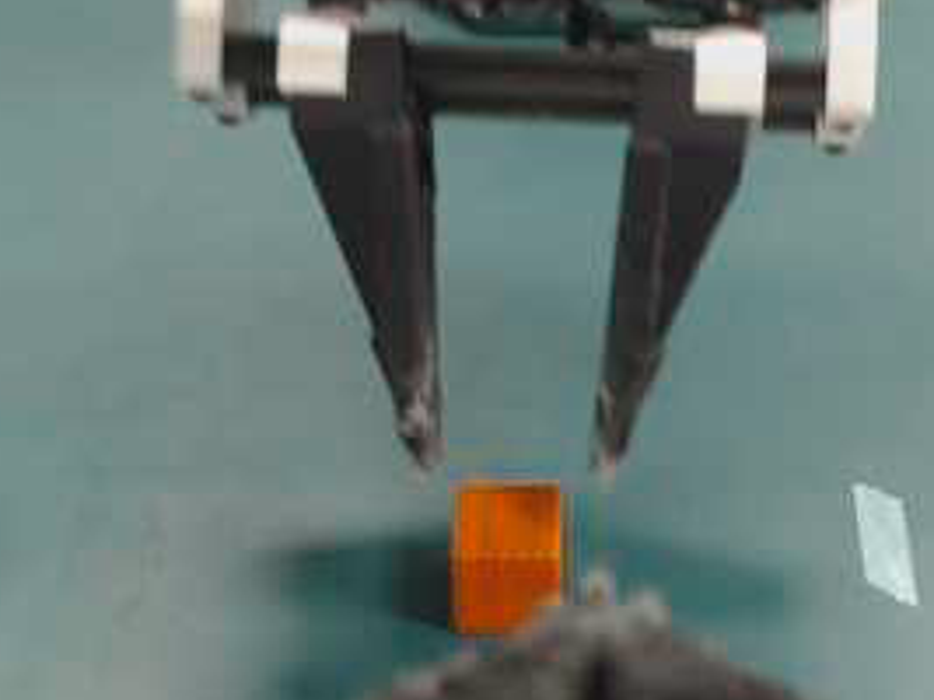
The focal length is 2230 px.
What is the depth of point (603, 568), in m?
0.55
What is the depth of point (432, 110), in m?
0.47
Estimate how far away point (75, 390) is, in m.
0.59
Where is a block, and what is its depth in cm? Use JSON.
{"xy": [505, 547], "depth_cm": 51.3}
